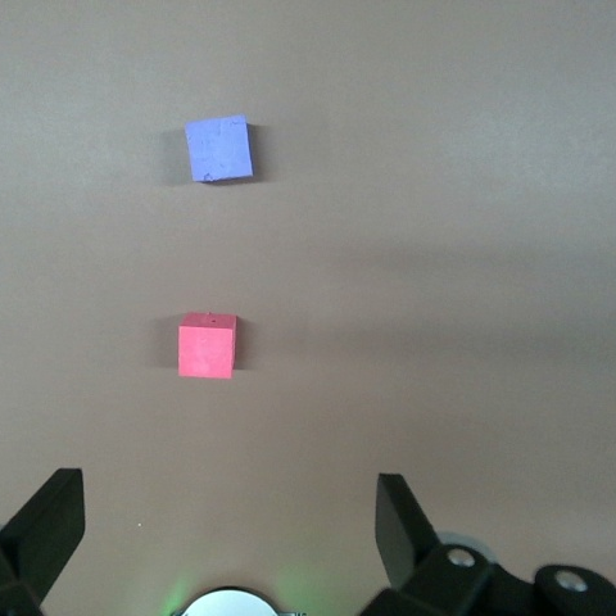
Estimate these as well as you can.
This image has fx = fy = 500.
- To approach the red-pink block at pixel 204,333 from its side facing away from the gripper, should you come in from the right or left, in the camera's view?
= left
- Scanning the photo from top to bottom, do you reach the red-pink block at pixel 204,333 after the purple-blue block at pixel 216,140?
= yes
